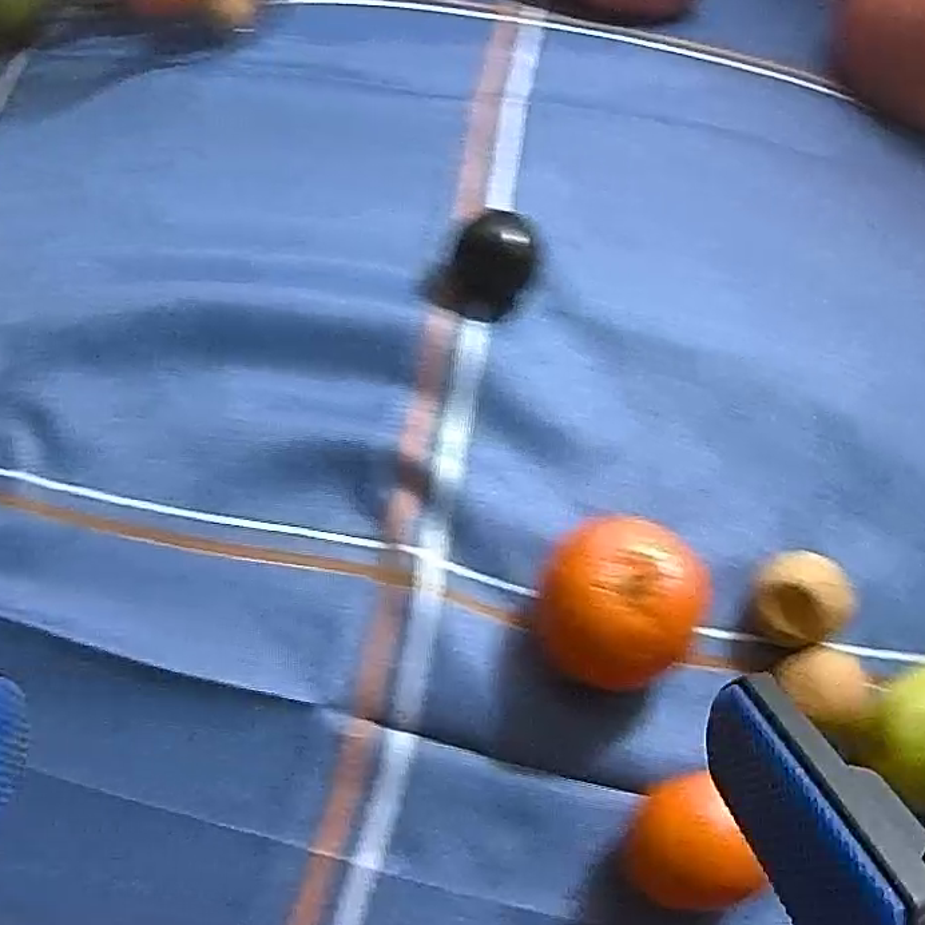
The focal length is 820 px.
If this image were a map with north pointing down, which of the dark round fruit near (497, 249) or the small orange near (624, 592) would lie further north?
The small orange.
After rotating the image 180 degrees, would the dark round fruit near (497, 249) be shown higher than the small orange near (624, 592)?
No.
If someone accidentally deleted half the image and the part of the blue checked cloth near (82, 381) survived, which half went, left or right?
Right.
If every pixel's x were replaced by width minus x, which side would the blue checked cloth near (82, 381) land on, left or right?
Right.
